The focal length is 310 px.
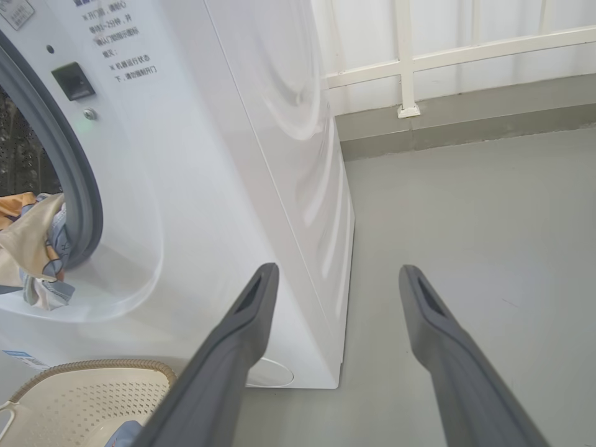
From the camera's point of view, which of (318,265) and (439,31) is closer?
(318,265)

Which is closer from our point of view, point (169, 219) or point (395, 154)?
point (169, 219)

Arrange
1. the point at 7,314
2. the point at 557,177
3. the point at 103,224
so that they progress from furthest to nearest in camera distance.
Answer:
1. the point at 557,177
2. the point at 7,314
3. the point at 103,224

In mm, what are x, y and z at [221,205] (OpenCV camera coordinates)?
(-55, -14, 234)

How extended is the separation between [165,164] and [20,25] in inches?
4.80

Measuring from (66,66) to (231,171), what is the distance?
0.419 ft

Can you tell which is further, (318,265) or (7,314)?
(7,314)

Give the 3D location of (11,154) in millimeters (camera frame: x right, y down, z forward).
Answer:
(-474, -115, 533)

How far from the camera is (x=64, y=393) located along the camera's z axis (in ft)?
1.58

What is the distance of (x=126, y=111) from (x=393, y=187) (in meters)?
0.69

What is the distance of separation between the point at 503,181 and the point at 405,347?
0.48m

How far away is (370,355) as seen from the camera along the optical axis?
1.510ft

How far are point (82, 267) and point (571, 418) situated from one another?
59.5 cm

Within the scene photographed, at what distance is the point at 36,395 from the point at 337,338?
0.45m

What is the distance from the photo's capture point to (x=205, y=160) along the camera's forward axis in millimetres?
211

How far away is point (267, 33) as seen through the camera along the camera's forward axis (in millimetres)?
273

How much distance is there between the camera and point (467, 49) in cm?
76.3

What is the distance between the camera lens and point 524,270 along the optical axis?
479 millimetres

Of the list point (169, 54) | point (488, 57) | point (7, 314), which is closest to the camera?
point (169, 54)

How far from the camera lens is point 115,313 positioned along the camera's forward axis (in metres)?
0.38

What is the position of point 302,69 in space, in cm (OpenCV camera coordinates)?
(0.7, -19.2, 37.6)

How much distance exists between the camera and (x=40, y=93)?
0.23m

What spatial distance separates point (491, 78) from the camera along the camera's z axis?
87.2 cm
